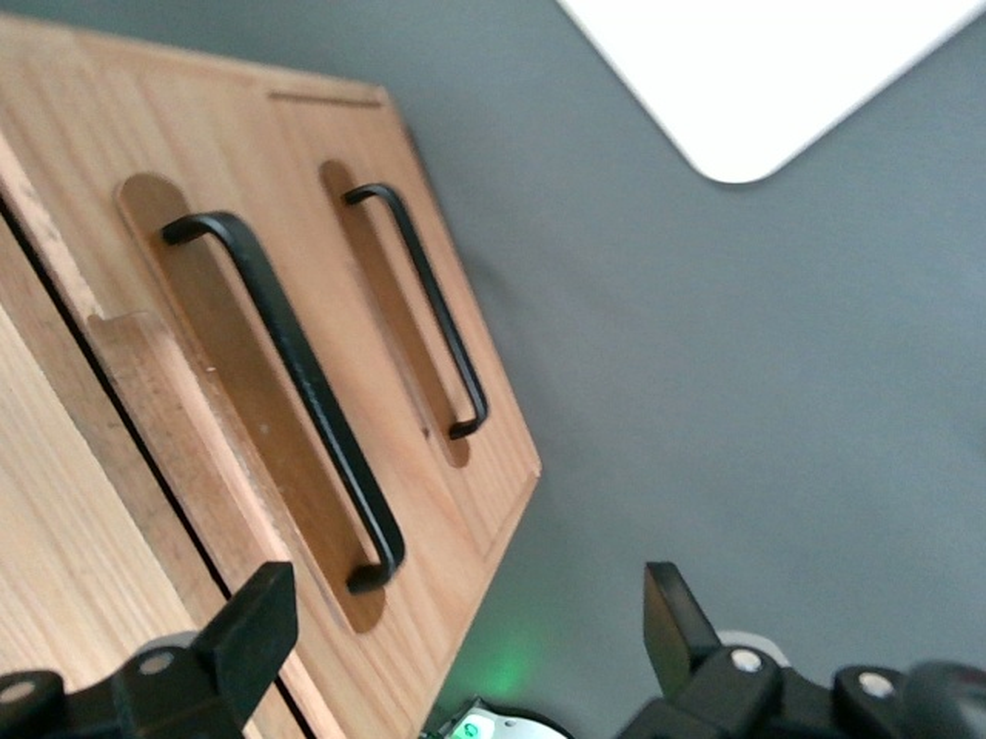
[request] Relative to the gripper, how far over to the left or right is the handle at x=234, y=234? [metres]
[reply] Left: 0.090 metres.
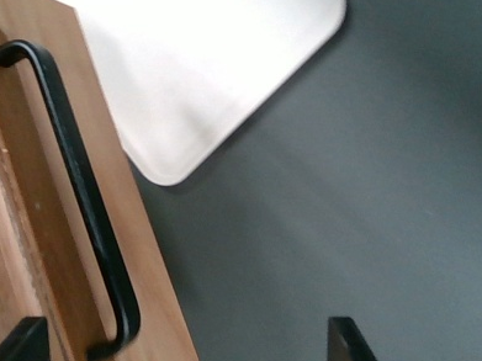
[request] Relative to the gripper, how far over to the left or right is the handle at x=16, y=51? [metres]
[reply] Left: 0.088 metres.
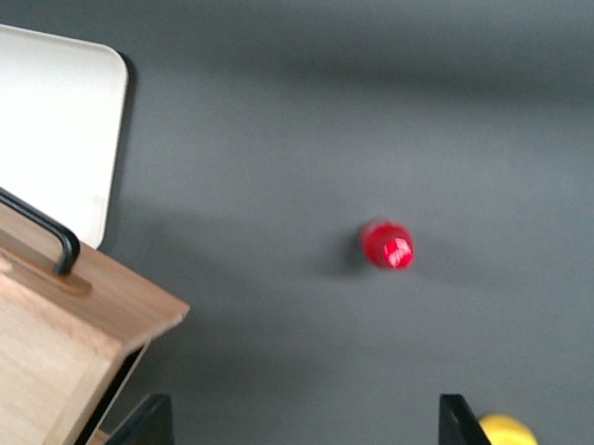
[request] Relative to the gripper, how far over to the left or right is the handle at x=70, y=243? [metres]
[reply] Left: 0.181 metres.
